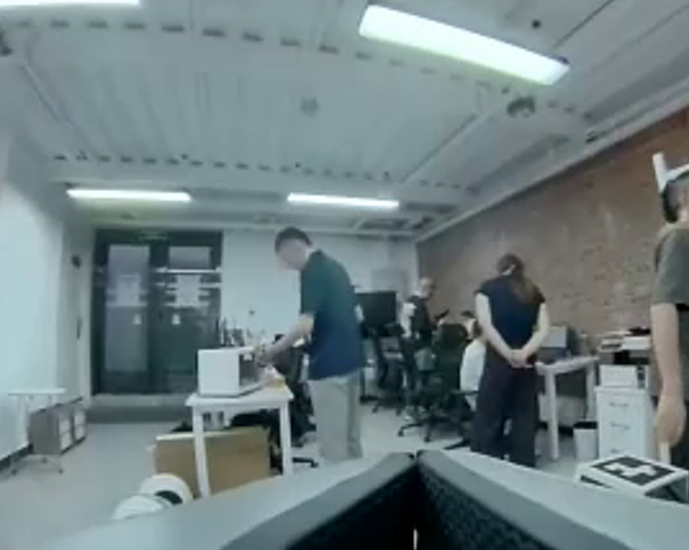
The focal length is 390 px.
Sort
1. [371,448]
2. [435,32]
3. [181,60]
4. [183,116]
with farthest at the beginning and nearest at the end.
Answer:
[371,448] > [183,116] > [181,60] > [435,32]

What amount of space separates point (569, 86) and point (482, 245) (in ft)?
7.669

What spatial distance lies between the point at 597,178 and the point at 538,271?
3.709 feet

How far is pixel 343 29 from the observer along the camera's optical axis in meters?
2.146

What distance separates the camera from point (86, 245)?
16.729 feet

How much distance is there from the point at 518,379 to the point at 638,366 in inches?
32.53

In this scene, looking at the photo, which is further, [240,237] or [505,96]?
[240,237]

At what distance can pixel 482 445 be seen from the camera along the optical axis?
7.701 feet

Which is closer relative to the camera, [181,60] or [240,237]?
[181,60]

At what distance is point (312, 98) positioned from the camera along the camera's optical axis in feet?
9.608

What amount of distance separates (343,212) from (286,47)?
3055 mm

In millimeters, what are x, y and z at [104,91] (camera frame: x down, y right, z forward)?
(-1386, -1913, 2697)

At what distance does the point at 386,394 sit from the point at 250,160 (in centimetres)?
357.9

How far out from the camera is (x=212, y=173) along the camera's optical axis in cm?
413.3

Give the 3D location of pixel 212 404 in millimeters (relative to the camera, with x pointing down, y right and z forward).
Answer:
(740, -768, 2184)

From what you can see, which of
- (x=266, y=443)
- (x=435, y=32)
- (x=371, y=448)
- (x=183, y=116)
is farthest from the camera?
(x=371, y=448)

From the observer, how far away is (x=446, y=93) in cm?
258.0

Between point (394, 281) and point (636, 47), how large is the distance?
176.35 inches

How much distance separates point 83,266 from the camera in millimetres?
5094

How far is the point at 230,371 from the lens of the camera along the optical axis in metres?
2.260

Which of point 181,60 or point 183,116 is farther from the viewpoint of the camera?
point 183,116

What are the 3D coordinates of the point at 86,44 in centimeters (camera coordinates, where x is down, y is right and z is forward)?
(-136.6, -163.6, 201.5)

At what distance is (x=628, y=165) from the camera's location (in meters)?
2.547
